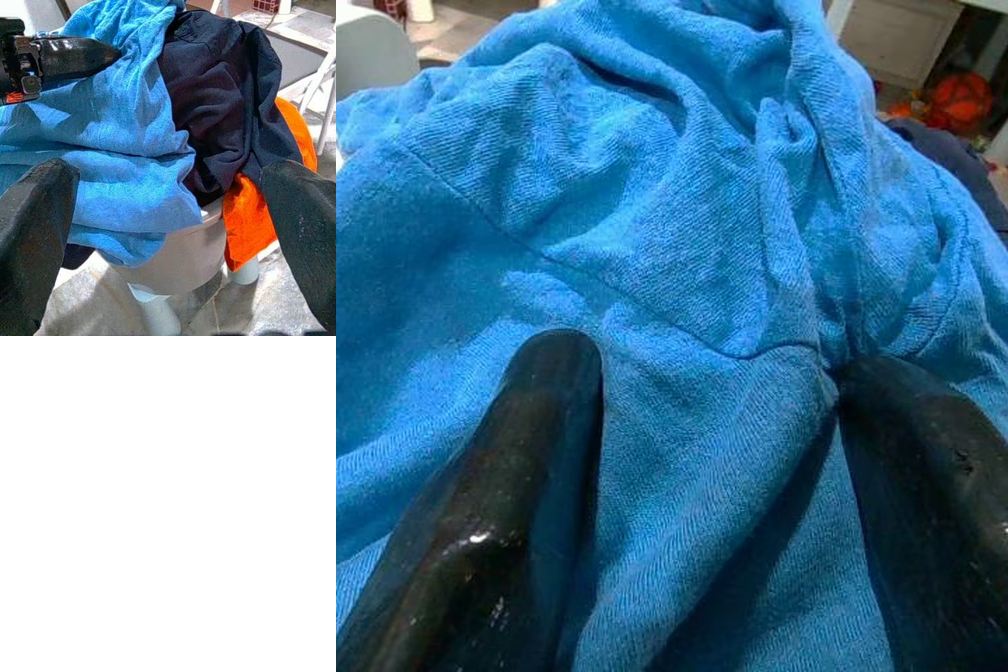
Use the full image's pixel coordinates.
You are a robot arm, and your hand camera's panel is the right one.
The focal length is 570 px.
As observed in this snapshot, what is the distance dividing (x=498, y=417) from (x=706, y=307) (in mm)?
42

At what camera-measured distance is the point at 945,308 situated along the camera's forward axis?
0.101 meters

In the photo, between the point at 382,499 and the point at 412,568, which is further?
the point at 382,499

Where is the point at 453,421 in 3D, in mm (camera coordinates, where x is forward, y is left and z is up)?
(95, 37, -14)

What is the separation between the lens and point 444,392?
4.15 inches

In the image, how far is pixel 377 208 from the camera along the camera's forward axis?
0.101 m

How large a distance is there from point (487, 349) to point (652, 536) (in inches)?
1.93

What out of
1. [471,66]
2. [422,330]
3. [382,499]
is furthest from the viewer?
[471,66]

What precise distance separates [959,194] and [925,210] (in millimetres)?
10

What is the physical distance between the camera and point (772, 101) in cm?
11.5

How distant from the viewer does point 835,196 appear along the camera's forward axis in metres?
0.103

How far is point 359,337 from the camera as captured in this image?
104 millimetres

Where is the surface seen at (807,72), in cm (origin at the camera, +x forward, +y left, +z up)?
(10.9, -2.6, 5.1)

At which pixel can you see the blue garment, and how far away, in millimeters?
(648, 239), 105 millimeters

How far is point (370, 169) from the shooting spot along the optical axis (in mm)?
101

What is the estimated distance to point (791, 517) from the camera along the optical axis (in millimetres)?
88

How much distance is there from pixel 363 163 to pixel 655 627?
9.1 centimetres

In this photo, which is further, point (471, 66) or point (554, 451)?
point (471, 66)
